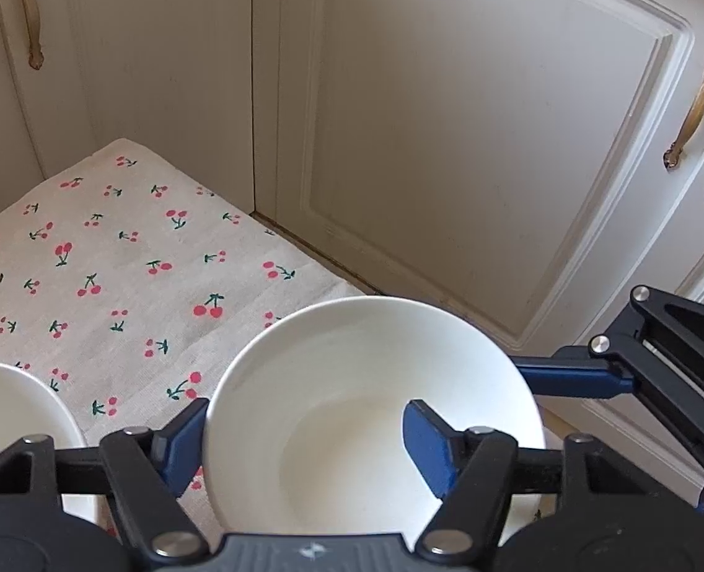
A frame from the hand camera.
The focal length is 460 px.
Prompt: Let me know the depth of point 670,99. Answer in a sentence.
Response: From where the picture was taken, point 670,99 is about 36.2 centimetres away.

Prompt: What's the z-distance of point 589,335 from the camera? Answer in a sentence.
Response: The range from the camera to point 589,335 is 59.0 centimetres.

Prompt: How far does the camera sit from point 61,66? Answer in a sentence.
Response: The camera is separated from point 61,66 by 42.0 centimetres.

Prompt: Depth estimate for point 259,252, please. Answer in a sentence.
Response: The z-distance from the camera to point 259,252 is 25.4 centimetres.

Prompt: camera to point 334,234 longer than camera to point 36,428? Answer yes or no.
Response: yes

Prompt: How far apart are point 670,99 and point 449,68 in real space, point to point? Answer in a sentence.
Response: From point 670,99 to point 449,68 it is 26.6 centimetres.

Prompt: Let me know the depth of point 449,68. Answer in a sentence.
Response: Point 449,68 appears at a camera distance of 51.0 centimetres.

